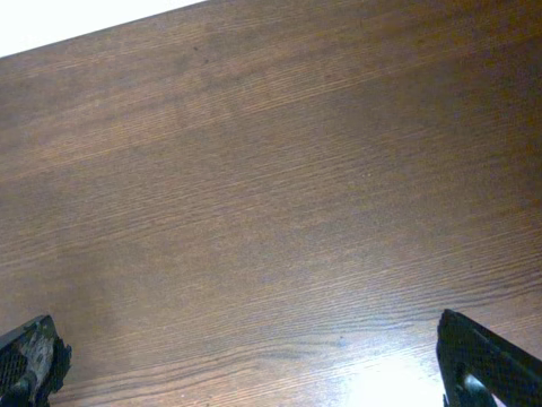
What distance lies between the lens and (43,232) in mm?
389

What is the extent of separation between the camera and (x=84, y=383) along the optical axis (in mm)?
378

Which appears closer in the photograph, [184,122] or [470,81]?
[184,122]

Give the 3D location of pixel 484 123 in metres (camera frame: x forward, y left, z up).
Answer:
(0.437, -0.240, 0.090)

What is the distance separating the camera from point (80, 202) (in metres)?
0.40

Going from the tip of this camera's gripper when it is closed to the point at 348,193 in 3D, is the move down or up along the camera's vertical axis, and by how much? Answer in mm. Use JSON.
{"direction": "up", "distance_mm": 45}

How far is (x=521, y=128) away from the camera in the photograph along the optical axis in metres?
0.44

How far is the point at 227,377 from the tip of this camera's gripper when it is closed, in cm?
33.5

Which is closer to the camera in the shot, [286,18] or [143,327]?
[143,327]

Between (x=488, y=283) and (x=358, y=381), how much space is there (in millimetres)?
176

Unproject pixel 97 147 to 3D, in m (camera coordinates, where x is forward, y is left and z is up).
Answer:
(0.403, 0.200, 0.064)

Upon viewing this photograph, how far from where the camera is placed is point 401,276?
41.4 centimetres

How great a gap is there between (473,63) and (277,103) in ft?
0.76

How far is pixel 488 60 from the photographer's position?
0.45m

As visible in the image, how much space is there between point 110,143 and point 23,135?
104mm

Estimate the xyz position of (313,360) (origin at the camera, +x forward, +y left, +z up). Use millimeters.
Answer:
(399, -44, -168)

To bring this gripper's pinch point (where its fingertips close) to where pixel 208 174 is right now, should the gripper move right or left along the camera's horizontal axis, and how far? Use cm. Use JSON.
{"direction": "left", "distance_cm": 6.2}

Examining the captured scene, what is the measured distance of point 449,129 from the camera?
1.422ft

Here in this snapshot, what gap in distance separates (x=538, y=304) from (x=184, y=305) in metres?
0.38

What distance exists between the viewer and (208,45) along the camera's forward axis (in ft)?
1.39

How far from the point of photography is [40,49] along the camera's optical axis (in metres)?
0.41

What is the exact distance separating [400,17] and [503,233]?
0.27m

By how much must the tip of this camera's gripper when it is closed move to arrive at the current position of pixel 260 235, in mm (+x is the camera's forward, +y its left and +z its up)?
(312, 3, -1)

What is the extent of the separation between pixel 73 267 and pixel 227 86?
269 millimetres

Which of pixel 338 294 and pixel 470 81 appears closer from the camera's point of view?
pixel 338 294
